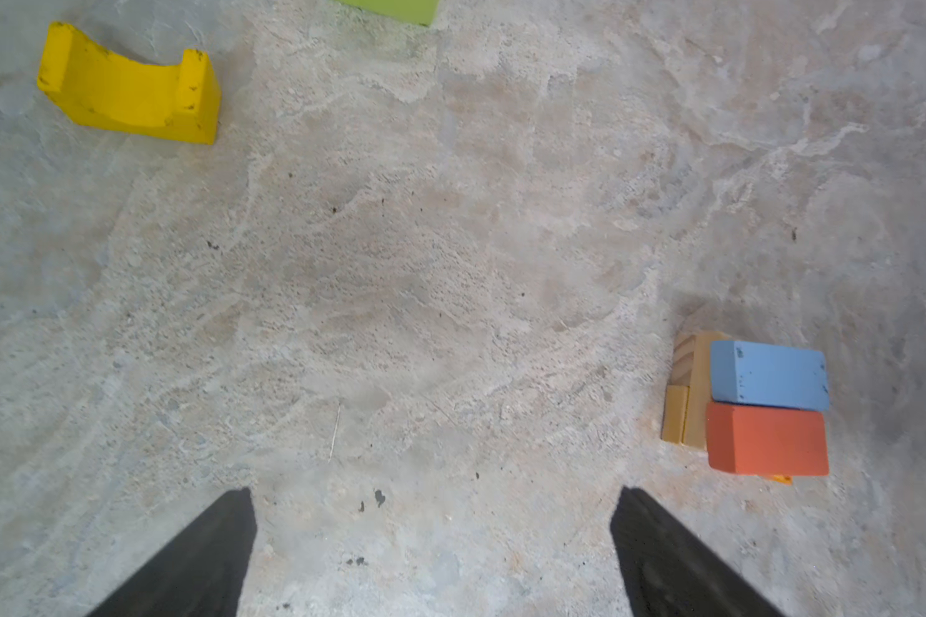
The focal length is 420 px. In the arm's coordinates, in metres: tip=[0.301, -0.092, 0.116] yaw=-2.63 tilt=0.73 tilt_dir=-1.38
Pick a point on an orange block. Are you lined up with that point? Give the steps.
Orange block: at (760, 439)
Going straight down, the gripper lands at: (365, 439)
Error right in the picture ≈ 0.187 m
Error up in the picture ≈ -0.003 m
Picture right, in the arm's axes = (cos(yaw), sin(yaw)) = (cos(-2.63), sin(-2.63)) = (-0.872, -0.490)
Picture up, in the arm's axes = (-sin(yaw), cos(yaw)) = (0.490, -0.872)
Move = error right × picture right + error up × picture up = 0.187 × (-0.872, -0.490) + (-0.003) × (0.490, -0.872) = (-0.165, -0.089) m
New position = tip + move = (0.301, -0.092) + (-0.165, -0.089) = (0.136, -0.181) m
Distance to move = √((-0.165)² + (-0.089)²) = 0.187 m
Lined up (within 0.02 m)? 0.187 ≥ 0.02, so no
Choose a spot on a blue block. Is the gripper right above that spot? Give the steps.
Blue block: at (760, 375)
Going straight down, the gripper lands at: (365, 439)
Error right in the picture ≈ 0.193 m
Error up in the picture ≈ 0.026 m
Picture right, in the arm's axes = (cos(yaw), sin(yaw)) = (cos(-2.63), sin(-2.63)) = (-0.872, -0.490)
Picture up, in the arm's axes = (-sin(yaw), cos(yaw)) = (0.490, -0.872)
Move = error right × picture right + error up × picture up = 0.193 × (-0.872, -0.490) + 0.026 × (0.490, -0.872) = (-0.156, -0.117) m
New position = tip + move = (0.301, -0.092) + (-0.156, -0.117) = (0.145, -0.209) m
Distance to move = √((-0.156)² + (-0.117)²) = 0.195 m
Lined up (within 0.02 m)? 0.195 ≥ 0.02, so no
